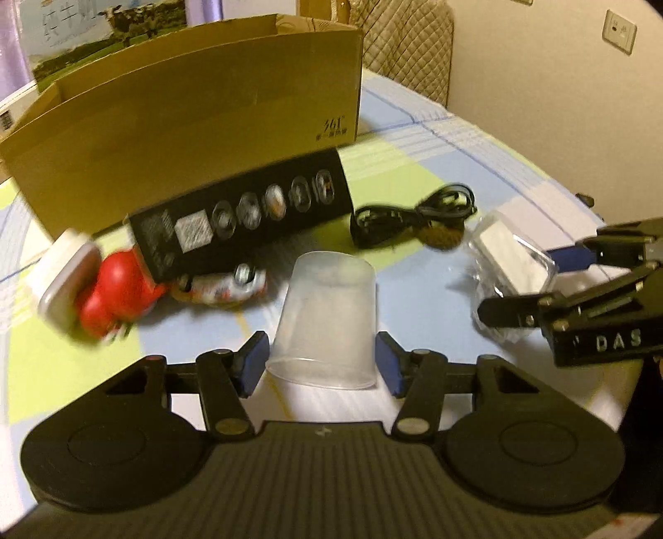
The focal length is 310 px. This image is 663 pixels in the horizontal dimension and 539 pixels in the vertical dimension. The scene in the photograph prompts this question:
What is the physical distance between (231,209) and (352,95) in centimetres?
19.2

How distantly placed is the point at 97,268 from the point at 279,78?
0.200 meters

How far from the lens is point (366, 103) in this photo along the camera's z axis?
396mm

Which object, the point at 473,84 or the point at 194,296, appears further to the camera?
the point at 473,84

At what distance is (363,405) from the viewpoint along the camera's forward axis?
15.0cm

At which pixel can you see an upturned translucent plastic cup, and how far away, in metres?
(325,319), 0.142 metres

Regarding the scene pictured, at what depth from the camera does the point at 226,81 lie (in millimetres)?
201

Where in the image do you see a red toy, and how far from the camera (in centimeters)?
(111,290), 15.2 centimeters

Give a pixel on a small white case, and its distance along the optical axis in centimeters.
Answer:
(62,282), 13.5 centimeters

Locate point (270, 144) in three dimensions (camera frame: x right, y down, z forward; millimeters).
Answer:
(-48, -109, 268)

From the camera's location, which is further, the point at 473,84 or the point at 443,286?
the point at 473,84

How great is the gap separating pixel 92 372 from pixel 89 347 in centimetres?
1.9

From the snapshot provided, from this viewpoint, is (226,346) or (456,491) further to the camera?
(226,346)

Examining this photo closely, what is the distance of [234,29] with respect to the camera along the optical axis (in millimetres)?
319

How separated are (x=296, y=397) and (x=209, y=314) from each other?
3.01 inches

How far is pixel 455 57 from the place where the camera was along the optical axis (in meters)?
0.761

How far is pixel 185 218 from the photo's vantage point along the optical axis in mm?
146

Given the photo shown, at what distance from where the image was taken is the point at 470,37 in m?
0.668

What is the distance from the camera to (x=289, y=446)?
0.054 metres

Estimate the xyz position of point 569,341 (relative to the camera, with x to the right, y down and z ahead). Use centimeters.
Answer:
(9.9, 3.2, 9.3)
